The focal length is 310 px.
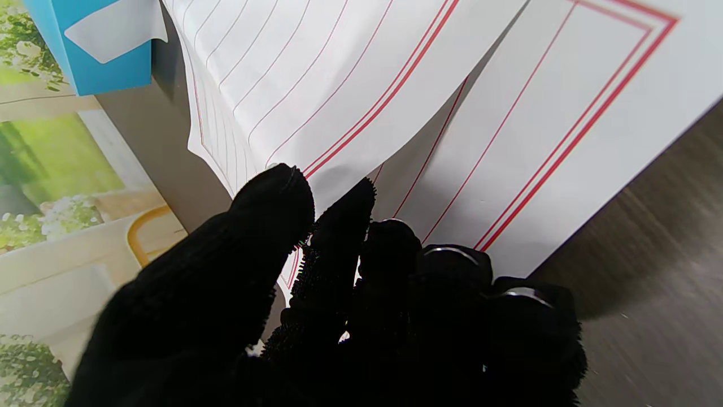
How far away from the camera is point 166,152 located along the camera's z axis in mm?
341

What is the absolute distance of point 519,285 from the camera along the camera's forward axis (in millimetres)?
80

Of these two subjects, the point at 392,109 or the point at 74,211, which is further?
the point at 74,211

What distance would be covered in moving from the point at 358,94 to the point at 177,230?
0.413 meters

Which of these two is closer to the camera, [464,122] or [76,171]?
[464,122]

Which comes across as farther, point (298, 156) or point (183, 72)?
point (183, 72)

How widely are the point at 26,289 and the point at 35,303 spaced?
1.9 cm

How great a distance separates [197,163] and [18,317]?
262 millimetres

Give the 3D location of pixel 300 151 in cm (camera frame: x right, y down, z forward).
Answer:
(-2.7, -3.3, 15.6)

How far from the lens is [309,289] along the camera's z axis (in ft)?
0.362

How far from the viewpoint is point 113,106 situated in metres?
0.423

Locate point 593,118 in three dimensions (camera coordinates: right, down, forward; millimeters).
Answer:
(58, -24, 74)

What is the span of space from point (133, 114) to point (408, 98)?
0.395 meters

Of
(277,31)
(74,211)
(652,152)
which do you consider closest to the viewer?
(652,152)

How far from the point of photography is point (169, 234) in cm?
43.0

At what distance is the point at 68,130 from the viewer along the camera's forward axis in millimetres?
440

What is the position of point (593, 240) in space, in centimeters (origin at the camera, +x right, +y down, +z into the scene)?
(6.7, 0.7, 8.6)

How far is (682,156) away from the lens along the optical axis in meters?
0.066

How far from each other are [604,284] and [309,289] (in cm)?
9.1

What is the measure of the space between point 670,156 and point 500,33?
0.159 feet

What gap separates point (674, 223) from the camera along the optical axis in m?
0.072

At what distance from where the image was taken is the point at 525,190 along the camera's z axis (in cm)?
9.3

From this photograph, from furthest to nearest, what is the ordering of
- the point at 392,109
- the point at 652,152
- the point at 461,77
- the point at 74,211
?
the point at 74,211 > the point at 392,109 > the point at 461,77 > the point at 652,152
